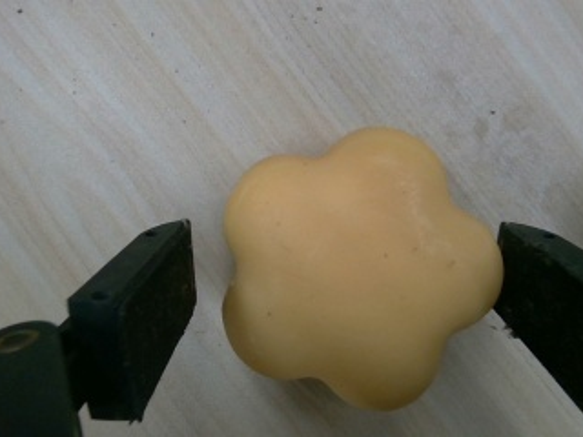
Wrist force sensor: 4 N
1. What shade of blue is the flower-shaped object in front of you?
The flower-shaped object isn't blue; it's yellow-orange.
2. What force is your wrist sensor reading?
My wrist force sensor reads 4 N.
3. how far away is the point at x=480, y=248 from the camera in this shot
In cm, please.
Seen from the camera, the point at x=480, y=248 lies at a depth of 7.8 centimeters.
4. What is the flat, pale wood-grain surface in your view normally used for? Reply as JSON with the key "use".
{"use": "supporting objects placed on it"}
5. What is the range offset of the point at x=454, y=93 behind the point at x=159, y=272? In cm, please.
From the viewpoint, the point at x=454, y=93 is farther than the point at x=159, y=272 by approximately 3.5 centimeters.
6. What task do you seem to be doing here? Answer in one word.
Grasping
